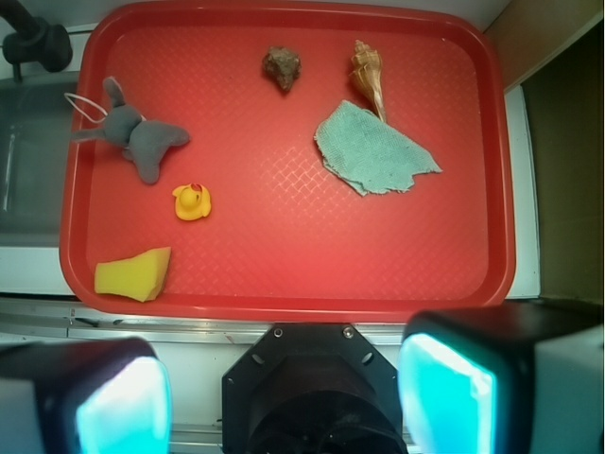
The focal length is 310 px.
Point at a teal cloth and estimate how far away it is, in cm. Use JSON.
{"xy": [370, 148], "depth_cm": 28.3}
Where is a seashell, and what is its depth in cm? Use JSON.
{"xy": [368, 78], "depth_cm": 27.8}
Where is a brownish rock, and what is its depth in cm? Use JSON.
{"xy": [283, 67], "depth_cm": 26.9}
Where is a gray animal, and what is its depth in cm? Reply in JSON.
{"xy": [136, 137], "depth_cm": 25.5}
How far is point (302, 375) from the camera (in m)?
0.22
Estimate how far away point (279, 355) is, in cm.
25.6
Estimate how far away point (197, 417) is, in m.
0.27
